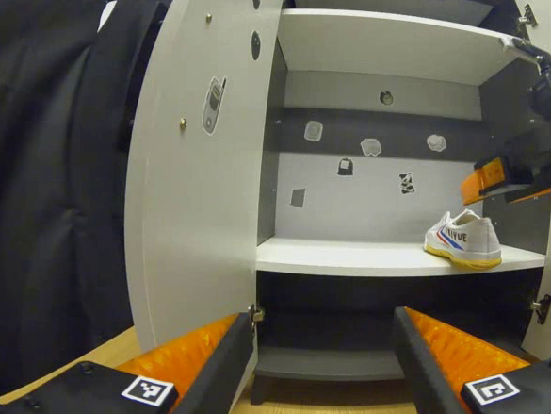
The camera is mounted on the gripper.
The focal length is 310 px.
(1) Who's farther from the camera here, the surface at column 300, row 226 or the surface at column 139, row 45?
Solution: surface at column 139, row 45
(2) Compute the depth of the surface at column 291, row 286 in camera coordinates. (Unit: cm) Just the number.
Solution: 67.9
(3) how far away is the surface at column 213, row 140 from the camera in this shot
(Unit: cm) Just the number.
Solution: 24.5
